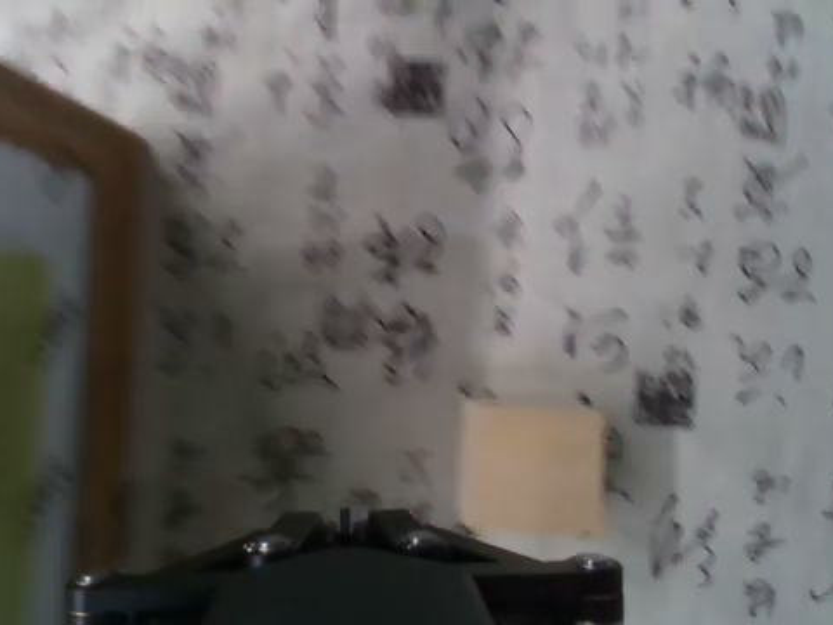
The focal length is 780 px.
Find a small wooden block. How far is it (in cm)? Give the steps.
Location: (533, 448)
Endpoints: (461, 466), (603, 473)
Apparent span = sqrt((603 - 461)^2 + (473 - 466)^2) = 142 px
Real span: about 6.4 cm
Depth = focal length * real span / apparent span = 780 * 6.4 / 142 = 35.2 cm
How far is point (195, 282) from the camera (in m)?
0.415
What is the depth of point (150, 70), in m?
0.420
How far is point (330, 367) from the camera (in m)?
0.413
